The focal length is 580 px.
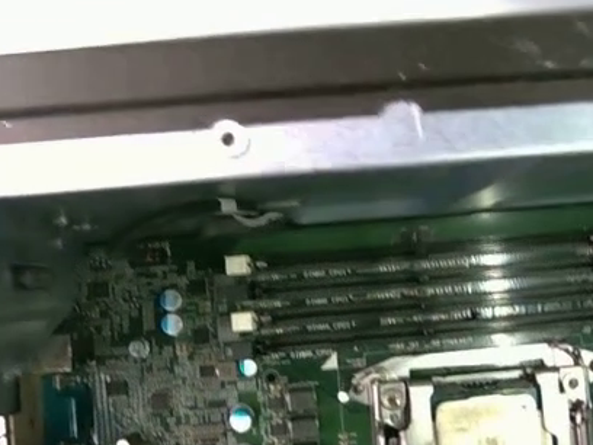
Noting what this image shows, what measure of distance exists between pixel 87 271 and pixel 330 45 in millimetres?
171

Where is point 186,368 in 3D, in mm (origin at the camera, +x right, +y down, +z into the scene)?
(-42, 56, 216)

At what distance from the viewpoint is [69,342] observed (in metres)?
0.191

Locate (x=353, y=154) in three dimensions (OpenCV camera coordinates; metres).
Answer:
(0.007, -0.009, 0.076)

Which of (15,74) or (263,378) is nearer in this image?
(15,74)

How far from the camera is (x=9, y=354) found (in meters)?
0.144

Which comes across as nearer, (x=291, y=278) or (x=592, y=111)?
(x=592, y=111)

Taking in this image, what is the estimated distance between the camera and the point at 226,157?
0.075m

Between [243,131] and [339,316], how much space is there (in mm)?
154

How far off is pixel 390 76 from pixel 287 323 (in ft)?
0.503

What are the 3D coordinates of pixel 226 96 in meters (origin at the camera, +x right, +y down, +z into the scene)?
(-0.009, -0.016, 0.076)

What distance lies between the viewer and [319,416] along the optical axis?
8.49 inches

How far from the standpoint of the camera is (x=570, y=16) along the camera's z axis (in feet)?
0.256

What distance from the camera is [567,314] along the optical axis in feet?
0.734

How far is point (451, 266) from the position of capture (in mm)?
224

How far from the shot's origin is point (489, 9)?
0.078m

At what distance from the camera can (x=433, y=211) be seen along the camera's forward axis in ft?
0.736

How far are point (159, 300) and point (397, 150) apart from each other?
6.24 inches

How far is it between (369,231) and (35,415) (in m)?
0.138

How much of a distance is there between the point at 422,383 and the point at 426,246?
0.171ft

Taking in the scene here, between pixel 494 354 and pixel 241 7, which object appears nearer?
pixel 241 7
